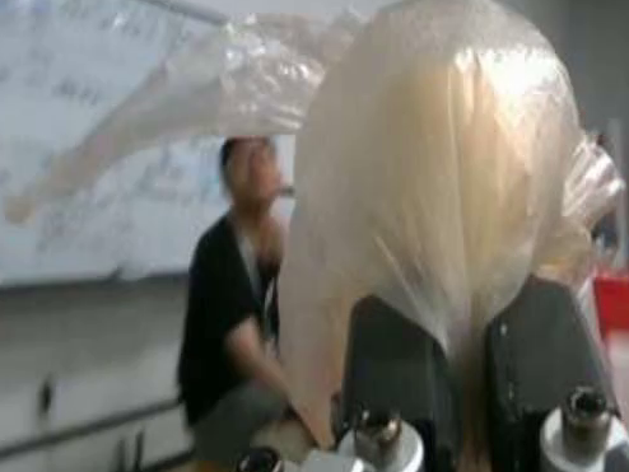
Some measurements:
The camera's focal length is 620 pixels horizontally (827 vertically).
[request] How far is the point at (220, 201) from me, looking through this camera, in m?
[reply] 2.933 metres
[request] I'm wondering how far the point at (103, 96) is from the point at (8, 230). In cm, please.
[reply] 50.7 centimetres
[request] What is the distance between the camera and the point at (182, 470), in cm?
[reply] 306.6 centimetres
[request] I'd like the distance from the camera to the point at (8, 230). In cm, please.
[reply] 230.8 centimetres
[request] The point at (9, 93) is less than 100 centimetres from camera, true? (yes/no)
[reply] no
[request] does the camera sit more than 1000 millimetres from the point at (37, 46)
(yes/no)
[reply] yes
